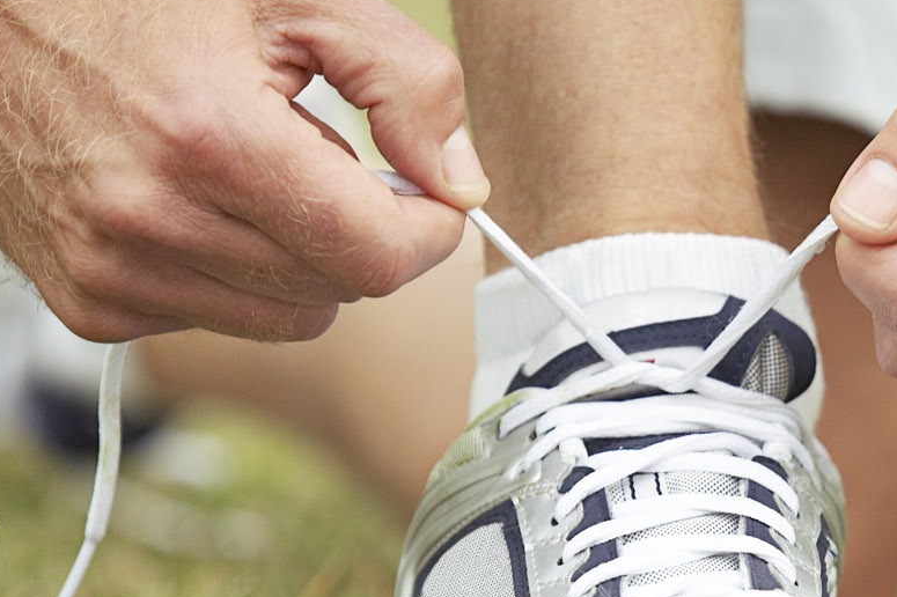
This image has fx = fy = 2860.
> What distance separates the white athletic sock from the camera?
A: 40.2 cm
B: 68.0 cm
B
